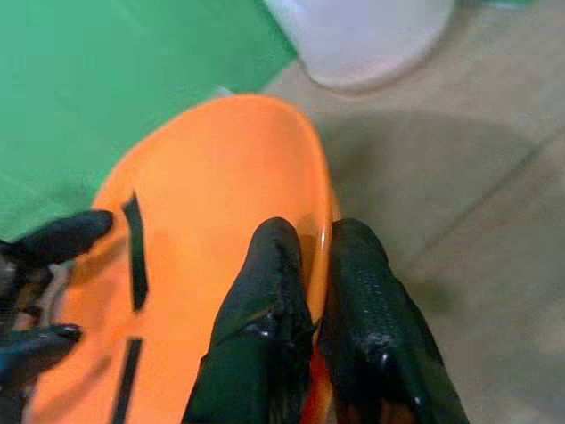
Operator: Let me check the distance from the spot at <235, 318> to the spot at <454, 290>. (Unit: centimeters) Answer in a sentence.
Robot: The actual distance between the spot at <235, 318> and the spot at <454, 290> is close to 13.3 cm.
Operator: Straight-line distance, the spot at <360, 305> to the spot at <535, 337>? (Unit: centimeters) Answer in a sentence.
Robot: Taking depth into account, the spot at <360, 305> and the spot at <535, 337> are 11.7 cm apart.
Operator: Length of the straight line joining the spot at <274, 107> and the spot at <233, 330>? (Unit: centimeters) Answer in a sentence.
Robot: A string stretched from the spot at <274, 107> to the spot at <233, 330> would measure 9.7 cm.
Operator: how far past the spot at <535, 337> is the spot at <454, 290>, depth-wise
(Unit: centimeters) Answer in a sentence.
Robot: The depth of the spot at <454, 290> exceeds that of the spot at <535, 337> by 2.4 cm.
